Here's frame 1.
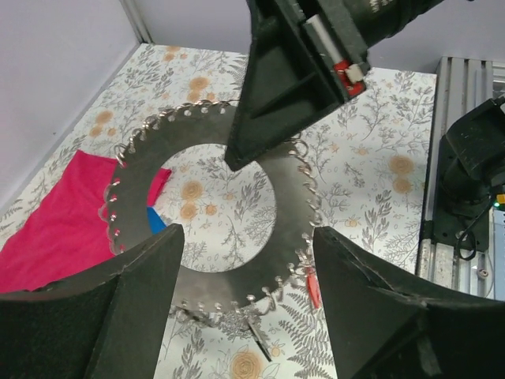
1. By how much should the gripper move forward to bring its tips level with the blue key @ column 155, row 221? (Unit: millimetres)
38 millimetres.
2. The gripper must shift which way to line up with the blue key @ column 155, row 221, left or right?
Left.
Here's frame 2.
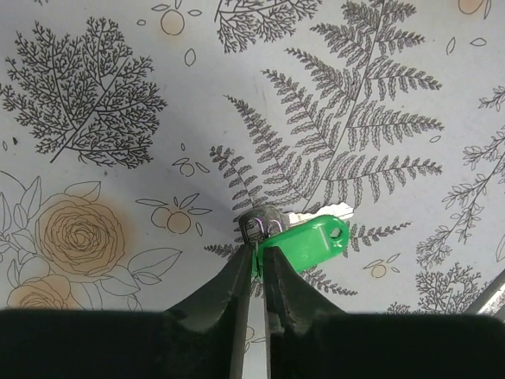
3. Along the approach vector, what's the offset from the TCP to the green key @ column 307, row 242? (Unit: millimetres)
6 millimetres.
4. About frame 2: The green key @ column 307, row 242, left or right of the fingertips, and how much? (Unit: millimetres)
Right: 23 millimetres.
